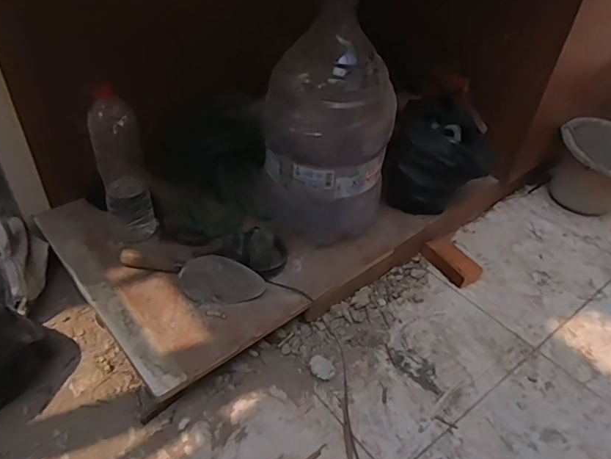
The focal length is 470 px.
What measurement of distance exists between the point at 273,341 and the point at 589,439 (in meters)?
0.538

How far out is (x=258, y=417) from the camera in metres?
0.763

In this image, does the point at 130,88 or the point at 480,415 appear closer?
the point at 480,415

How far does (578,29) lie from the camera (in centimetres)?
157.3

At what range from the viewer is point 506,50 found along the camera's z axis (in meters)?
1.074

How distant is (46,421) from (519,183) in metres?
1.196

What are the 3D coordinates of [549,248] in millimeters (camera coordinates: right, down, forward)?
(568, 46, 1145)

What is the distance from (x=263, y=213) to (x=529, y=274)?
0.603m

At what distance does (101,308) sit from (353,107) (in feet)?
1.852

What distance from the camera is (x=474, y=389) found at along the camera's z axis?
84.0cm

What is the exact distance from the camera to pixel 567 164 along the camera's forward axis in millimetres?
1247

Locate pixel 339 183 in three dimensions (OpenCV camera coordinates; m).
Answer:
(0.060, -0.083, 0.856)

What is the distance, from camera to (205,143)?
3.540 ft

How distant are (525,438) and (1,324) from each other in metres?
0.865

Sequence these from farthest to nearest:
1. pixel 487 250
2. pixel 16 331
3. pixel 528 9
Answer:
1. pixel 487 250
2. pixel 528 9
3. pixel 16 331

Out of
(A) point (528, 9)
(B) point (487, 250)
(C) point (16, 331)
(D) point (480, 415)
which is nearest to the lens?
(C) point (16, 331)

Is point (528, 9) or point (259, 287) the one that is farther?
point (528, 9)

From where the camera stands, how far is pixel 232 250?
875 mm

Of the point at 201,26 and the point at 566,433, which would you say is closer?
the point at 566,433

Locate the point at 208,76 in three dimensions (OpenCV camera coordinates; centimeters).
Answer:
(-23.1, -36.2, 110.1)

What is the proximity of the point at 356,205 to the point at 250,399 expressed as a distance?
436 millimetres

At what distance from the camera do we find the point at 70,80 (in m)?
0.947

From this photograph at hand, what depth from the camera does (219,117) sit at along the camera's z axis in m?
1.102
